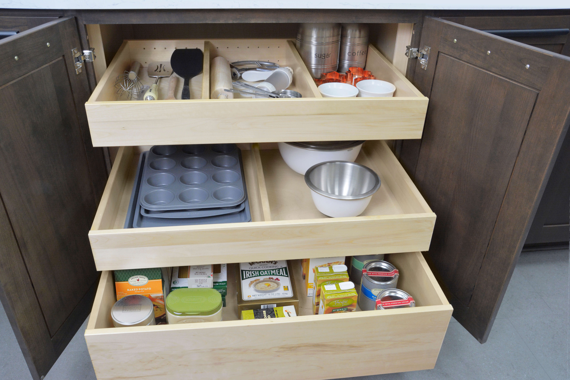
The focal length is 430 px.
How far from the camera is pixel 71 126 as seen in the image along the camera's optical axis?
1.11 m

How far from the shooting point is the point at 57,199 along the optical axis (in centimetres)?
108

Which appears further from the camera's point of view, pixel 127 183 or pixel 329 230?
pixel 127 183

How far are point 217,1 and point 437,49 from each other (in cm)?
58

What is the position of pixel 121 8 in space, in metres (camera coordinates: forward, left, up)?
(1.03, 0.39, 0.44)

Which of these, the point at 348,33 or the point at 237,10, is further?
the point at 348,33

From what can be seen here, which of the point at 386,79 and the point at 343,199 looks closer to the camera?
the point at 343,199

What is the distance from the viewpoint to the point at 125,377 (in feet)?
3.28

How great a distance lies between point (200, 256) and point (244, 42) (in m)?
0.77

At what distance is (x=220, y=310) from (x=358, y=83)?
771 mm

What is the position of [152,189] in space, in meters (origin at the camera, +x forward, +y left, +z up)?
(1.16, 0.36, 0.00)

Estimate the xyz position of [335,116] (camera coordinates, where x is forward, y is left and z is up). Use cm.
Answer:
(107, -13, 19)

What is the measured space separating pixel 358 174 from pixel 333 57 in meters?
0.40

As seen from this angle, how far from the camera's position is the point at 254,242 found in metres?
1.06

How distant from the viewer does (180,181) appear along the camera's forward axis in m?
1.19

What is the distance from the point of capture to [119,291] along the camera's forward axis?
1.14 meters

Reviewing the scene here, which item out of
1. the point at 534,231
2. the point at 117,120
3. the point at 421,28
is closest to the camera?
the point at 117,120

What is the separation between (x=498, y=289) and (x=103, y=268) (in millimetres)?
995

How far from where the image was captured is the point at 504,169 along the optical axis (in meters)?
1.00

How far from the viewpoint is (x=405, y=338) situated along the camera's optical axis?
3.42ft

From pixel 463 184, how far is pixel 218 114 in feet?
2.18

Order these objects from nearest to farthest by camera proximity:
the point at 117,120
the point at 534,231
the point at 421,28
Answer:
the point at 117,120
the point at 421,28
the point at 534,231

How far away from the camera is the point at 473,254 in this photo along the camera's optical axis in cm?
115
